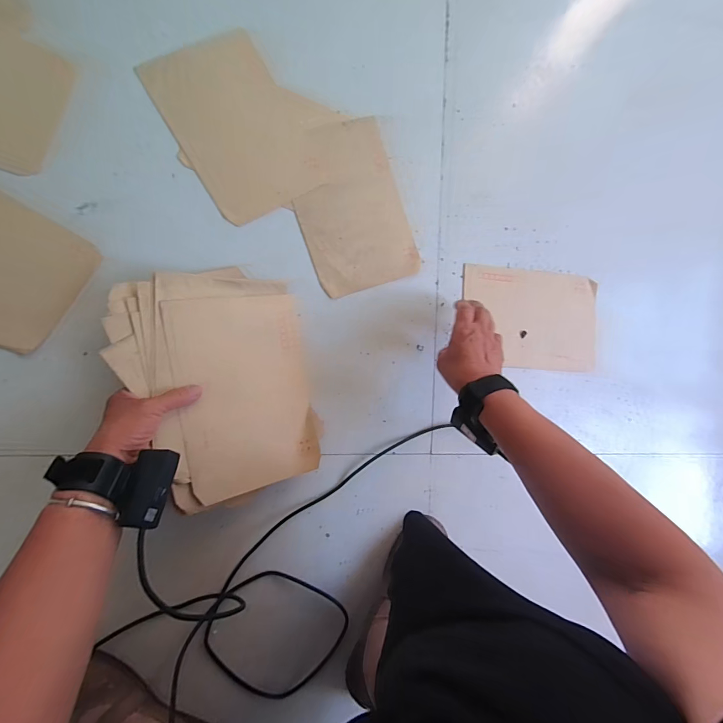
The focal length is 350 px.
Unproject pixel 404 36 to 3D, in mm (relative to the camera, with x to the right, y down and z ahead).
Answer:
(66, -501, 543)

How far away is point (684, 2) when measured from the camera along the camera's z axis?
2.502ft

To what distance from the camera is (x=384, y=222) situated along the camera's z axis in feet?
1.72

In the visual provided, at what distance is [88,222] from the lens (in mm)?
455

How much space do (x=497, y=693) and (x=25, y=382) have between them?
56.0 centimetres

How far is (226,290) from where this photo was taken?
0.46m

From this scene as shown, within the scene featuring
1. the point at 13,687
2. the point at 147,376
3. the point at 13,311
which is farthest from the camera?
the point at 13,311

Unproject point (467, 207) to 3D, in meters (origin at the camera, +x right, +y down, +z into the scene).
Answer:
(0.165, -0.241, 0.551)

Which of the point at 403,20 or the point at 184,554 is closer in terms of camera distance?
the point at 184,554

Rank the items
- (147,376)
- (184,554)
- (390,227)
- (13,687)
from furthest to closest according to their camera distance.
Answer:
(390,227)
(184,554)
(147,376)
(13,687)

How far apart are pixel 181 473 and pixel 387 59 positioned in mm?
645

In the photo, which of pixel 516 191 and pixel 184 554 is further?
pixel 516 191

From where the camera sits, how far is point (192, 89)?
473 millimetres

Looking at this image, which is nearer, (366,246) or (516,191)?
(366,246)

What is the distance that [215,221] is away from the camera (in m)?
0.48

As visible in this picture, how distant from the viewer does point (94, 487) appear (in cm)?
31.7

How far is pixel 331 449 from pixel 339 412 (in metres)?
0.05

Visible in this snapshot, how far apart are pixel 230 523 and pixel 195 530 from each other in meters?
0.04

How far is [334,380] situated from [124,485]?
0.27 metres

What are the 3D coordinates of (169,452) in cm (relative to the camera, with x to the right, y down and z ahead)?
(-18.9, 8.9, 34.6)

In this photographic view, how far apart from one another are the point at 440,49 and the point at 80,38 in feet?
1.67

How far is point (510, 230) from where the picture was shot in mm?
561

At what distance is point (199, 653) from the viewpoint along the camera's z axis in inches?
17.72
